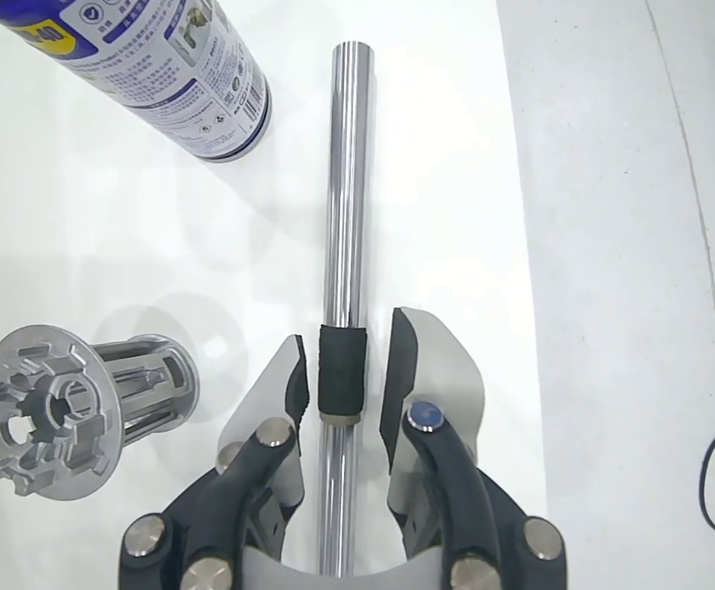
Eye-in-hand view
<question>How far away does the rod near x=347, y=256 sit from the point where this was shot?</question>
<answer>Approx. 14 centimetres.</answer>
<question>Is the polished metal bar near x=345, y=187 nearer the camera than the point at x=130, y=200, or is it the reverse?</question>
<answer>The polished metal bar near x=345, y=187.</answer>
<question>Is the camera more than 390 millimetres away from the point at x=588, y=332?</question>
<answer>Yes.</answer>
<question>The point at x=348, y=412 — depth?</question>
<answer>Approx. 13 centimetres.</answer>
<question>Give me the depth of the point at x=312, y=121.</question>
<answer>Approx. 16 centimetres.</answer>
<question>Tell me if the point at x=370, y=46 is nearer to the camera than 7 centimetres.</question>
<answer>No.</answer>
